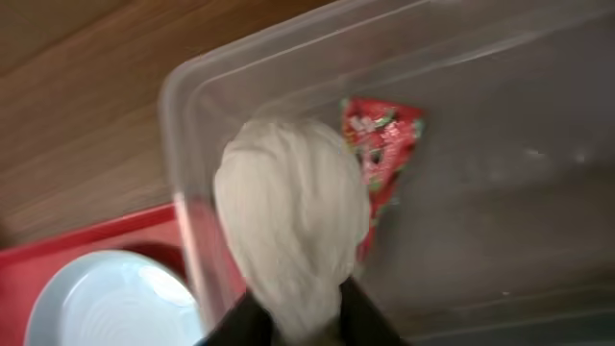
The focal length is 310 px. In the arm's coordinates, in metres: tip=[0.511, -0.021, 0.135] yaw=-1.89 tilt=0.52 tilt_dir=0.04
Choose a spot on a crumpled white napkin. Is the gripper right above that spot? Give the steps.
Crumpled white napkin: at (289, 221)
Going straight down, the gripper lands at: (303, 286)
Offset right in the picture: about -0.001 m
Offset up in the picture: about 0.022 m
Picture right, in the arm's axes = (cos(yaw), sin(yaw)) = (cos(-1.89), sin(-1.89)) = (-0.314, -0.949)
Picture up, in the arm's axes = (-sin(yaw), cos(yaw)) = (0.949, -0.314)
Move = offset right * picture right + offset up * picture up = -0.001 * (-0.314, -0.949) + 0.022 * (0.949, -0.314) = (0.021, -0.006) m
Goal = tip + move = (0.511, -0.021) + (0.021, -0.006) = (0.532, -0.027) m
Length of the move = sqrt(0.021^2 + (-0.006)^2) = 0.022 m
Lined up (within 0.02 m)? 0.022 >= 0.02, so no
